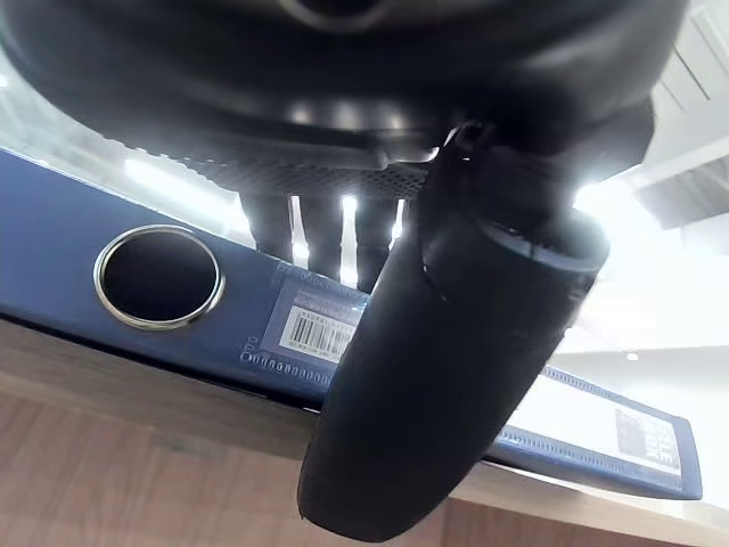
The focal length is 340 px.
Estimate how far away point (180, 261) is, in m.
0.093
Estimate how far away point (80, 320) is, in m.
0.086
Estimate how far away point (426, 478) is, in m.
0.062
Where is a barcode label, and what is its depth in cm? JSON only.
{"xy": [312, 333], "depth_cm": 9.6}
